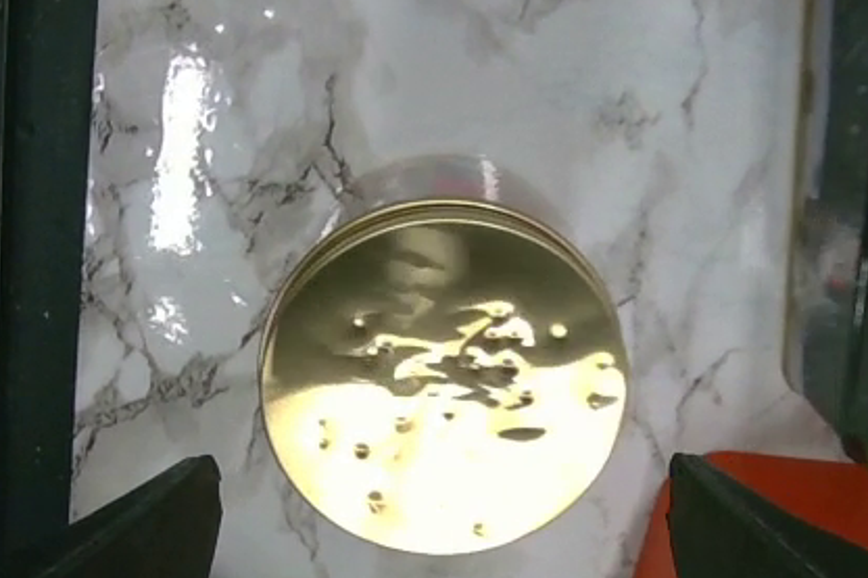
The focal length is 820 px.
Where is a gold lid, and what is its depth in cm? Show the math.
Position in the image: (443, 357)
Edge pixels: (261, 377), (627, 377)
Apparent size = 627 - 261 = 366 px
Real size ≈ 8.0 cm
Depth = focal length · real size / apparent size = 820 · 8.0 / 366 = 17.9 cm
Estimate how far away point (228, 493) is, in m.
0.271
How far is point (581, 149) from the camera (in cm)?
23.0
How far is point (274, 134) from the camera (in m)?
0.223
